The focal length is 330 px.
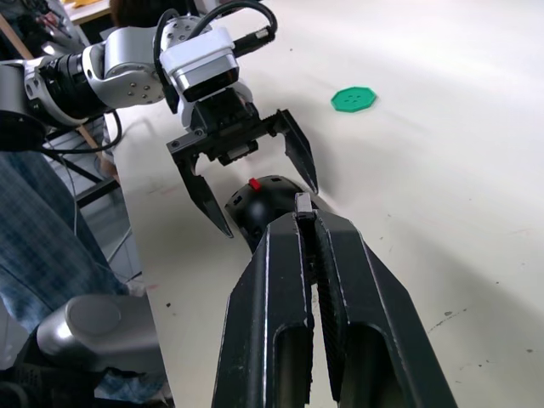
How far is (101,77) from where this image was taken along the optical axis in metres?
0.299

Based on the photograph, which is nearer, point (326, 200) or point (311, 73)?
point (326, 200)

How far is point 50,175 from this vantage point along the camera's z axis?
0.842 metres

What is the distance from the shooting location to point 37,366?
12.77 inches

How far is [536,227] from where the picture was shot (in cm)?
21.9

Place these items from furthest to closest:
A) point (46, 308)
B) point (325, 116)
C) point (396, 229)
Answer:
point (46, 308) > point (325, 116) > point (396, 229)

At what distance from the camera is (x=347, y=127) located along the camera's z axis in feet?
1.132

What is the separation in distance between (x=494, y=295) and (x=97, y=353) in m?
0.383

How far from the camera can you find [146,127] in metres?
0.456

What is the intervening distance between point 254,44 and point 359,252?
0.653ft

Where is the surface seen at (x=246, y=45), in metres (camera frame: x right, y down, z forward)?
(-0.017, -0.106, 0.228)

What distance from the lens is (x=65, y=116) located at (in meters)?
0.319

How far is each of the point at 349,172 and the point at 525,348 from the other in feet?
0.568

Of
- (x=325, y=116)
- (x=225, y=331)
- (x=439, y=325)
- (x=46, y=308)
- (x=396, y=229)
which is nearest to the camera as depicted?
(x=225, y=331)

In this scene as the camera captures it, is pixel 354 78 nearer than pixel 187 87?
No

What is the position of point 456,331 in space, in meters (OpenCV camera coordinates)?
(0.105, 0.075, 0.185)

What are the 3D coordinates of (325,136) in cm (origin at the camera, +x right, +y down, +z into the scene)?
(5.6, -6.5, 34.1)

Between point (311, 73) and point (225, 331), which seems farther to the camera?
point (311, 73)

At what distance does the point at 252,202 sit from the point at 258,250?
0.174 metres

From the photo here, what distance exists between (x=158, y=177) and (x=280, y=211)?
183 millimetres

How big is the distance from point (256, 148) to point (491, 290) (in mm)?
199

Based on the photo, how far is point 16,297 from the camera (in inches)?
26.94

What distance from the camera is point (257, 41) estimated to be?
8.97 inches
